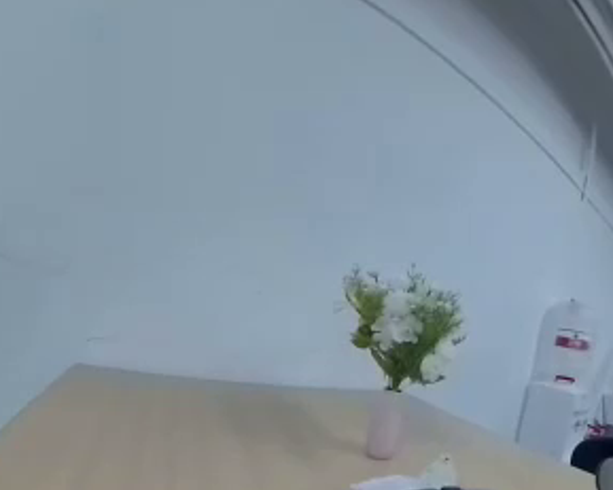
[request] Estimate the camera's range to pixel column 143, row 355.
[reply] 80.3 centimeters
[request] I want to know how far pixel column 338, row 177 is from pixel column 143, row 355.
[reply] 71.6 centimeters
[request] Going by depth from the camera, is pixel column 368, row 298 the nearer one relative to pixel column 338, row 177?
[reply] yes
